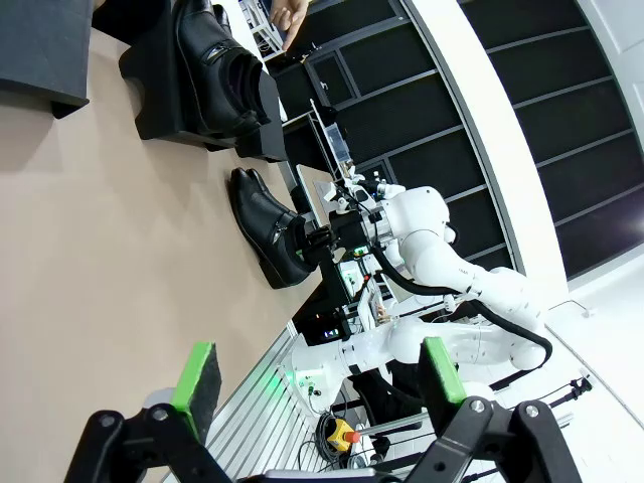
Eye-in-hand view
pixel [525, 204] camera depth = 13 ft.
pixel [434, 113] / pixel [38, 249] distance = 16 ft.
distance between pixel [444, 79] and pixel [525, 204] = 6 ft.
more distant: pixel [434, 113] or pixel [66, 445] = Pixel [434, 113].
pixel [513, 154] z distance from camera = 13 ft.
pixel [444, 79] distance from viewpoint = 14 ft.
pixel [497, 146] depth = 13 ft.
